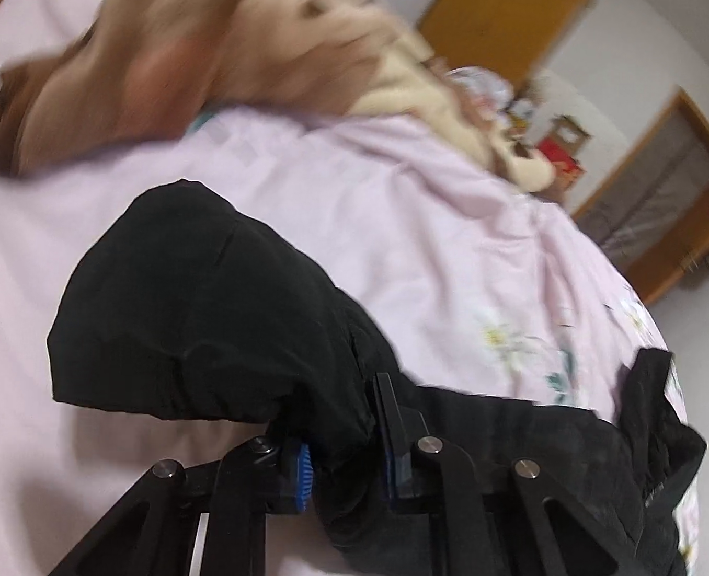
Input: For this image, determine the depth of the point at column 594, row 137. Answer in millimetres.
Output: 1787 mm.
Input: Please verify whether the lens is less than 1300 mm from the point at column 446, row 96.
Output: Yes.
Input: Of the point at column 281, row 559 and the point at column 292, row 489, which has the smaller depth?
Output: The point at column 292, row 489.
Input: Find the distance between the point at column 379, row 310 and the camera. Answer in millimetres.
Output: 265 mm.
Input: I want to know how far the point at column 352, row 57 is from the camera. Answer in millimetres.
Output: 356 mm.
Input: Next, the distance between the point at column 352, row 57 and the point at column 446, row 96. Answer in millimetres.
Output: 261 mm.
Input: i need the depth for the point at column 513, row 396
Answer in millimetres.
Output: 264 mm.
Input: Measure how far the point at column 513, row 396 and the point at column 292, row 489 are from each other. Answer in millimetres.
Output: 265 mm.
